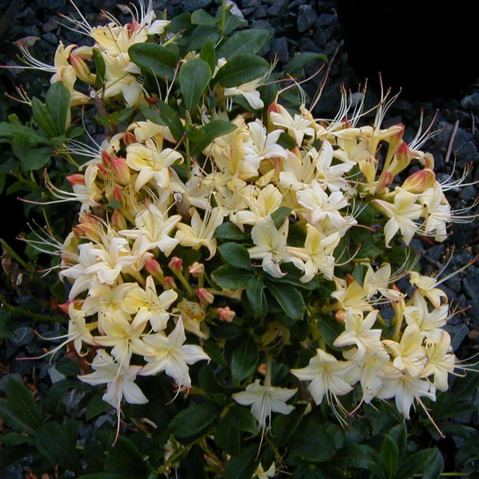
Can you measure the red-tinged bud seen at (419, 181) to the glossy dark green leaf seen at (244, 43), in millimetres? Number only. 173
From this vantage point, how far off is the white flower seen at (265, 401), in millimetres? Number only. 689
Compute the norm of the vector from the green leaf seen at (241, 70) to the white flower seen at (265, 401). Measure in millimetres. Number only. 230
Measure how far the point at (241, 105) and the point at (121, 351) are from each other. Measure in millimetres. Number only. 213
